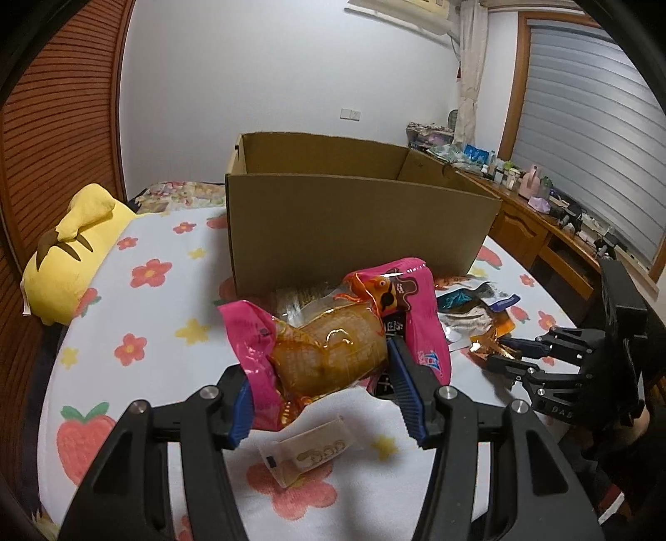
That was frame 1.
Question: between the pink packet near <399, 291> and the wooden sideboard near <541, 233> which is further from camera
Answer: the wooden sideboard

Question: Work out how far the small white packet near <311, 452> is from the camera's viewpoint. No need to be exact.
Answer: 13 centimeters

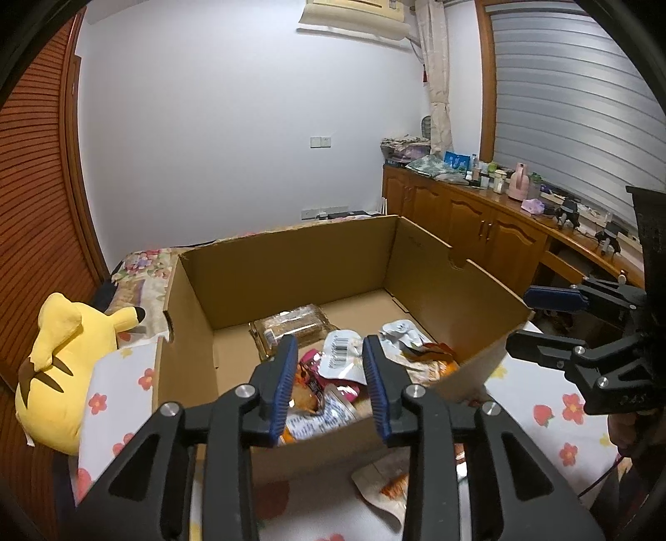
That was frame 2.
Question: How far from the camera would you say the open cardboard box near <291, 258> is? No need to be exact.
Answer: 32 centimeters

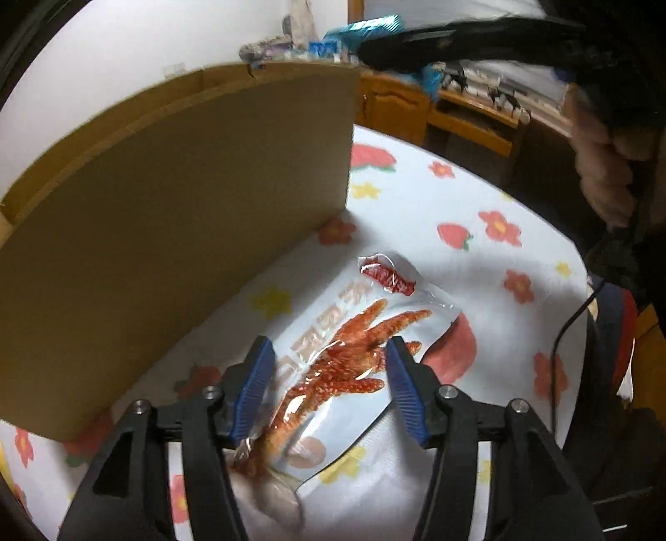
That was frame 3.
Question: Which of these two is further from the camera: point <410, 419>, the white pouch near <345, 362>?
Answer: the white pouch near <345, 362>

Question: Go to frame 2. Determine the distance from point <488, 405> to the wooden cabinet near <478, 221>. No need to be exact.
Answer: 151 centimeters

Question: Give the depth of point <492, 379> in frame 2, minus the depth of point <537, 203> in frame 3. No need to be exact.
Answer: -62 centimeters

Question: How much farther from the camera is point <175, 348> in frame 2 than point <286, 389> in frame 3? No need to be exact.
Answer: 4 centimeters

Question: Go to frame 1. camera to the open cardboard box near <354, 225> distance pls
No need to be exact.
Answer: 22 centimeters

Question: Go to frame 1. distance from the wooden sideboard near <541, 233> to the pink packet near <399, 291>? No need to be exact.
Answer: 137 centimeters

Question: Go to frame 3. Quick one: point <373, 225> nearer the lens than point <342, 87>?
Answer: no

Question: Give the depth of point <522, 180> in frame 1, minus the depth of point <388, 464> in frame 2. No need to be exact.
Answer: 106 centimeters

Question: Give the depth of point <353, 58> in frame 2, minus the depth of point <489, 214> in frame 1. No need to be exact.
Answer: 122 centimeters

